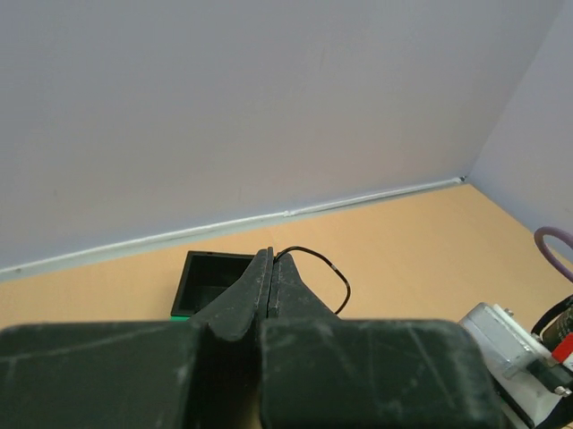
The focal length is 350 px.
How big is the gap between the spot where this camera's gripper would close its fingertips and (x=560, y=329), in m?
0.214

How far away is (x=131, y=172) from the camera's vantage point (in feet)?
1.890

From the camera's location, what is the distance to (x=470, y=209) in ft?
2.833

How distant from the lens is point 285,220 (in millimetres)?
767

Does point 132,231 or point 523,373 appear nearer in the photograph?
point 523,373

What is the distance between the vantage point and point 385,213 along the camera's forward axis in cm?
81.6

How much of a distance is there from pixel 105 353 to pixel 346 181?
2.602 feet

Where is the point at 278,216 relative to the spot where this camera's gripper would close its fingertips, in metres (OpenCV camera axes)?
(-0.017, -0.022, 0.622)

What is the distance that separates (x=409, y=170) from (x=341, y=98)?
318mm

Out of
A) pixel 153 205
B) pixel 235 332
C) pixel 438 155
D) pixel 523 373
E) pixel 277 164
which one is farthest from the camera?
pixel 438 155

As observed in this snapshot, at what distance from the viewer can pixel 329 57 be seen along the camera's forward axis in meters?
0.583

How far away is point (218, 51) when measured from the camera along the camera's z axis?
506 millimetres

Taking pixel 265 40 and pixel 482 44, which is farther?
pixel 482 44

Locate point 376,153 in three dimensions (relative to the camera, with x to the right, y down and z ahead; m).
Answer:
(0.195, -0.148, 0.782)

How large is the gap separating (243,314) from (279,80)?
55.4 cm

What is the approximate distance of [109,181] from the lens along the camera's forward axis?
22.49 inches

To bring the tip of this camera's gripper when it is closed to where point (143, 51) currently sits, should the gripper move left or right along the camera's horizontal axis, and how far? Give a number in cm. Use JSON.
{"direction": "left", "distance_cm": 19.0}

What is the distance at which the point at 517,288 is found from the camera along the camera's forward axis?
68.2cm

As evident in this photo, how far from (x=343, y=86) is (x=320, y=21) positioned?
0.126 m

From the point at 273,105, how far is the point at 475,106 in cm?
51.4

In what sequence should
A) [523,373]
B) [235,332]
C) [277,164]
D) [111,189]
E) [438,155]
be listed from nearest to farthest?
[235,332], [523,373], [111,189], [277,164], [438,155]

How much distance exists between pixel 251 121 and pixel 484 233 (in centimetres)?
58.7

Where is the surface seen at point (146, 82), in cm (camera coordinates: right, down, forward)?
(-20.3, -19.5, 49.5)

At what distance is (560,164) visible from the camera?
77.1 cm

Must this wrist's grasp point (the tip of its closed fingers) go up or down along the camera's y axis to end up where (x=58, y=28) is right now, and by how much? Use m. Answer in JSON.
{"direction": "up", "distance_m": 0.246}

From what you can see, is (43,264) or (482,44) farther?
(482,44)

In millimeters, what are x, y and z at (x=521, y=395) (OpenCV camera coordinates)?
(147, 111, 219)
